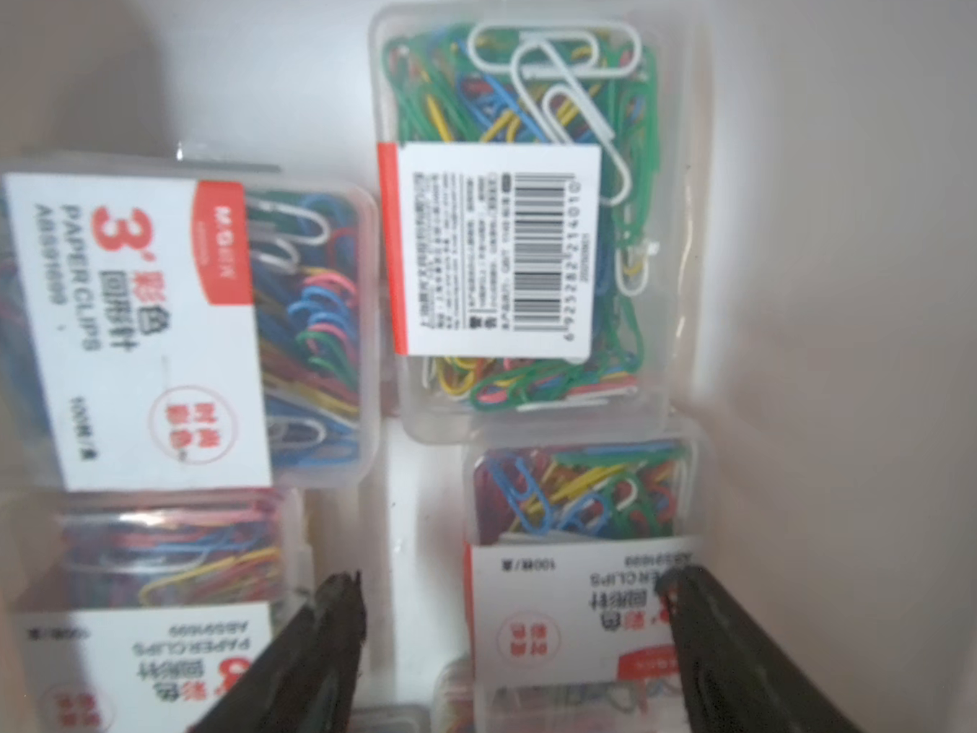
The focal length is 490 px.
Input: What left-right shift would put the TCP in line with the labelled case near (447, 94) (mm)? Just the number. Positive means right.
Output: -11
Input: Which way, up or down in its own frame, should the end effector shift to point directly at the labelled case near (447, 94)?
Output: up
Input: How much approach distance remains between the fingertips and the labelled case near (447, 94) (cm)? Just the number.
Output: 2.3
